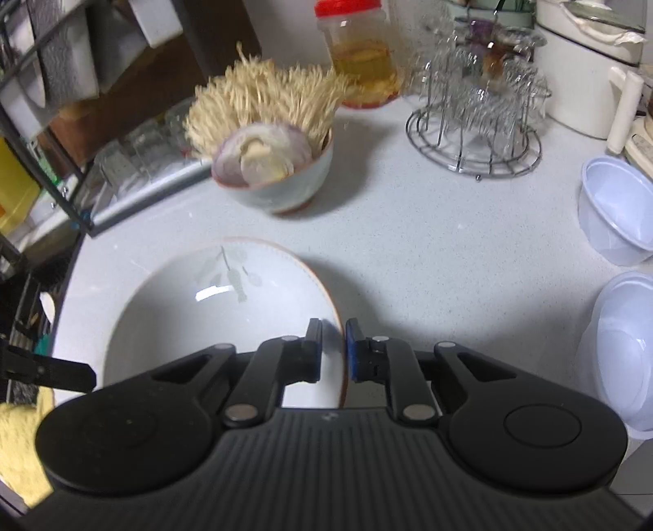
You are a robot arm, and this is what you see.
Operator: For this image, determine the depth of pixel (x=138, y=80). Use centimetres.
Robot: 29.7 centimetres.
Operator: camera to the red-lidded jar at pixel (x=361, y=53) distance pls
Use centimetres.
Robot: 34.2 centimetres.
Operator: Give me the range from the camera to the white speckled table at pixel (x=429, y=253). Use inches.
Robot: 9.3 inches.
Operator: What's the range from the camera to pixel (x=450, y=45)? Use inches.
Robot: 9.3 inches.
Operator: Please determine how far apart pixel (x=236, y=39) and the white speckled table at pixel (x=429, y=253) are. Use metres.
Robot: 0.355 metres.
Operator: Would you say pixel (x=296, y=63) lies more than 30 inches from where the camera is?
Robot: No.
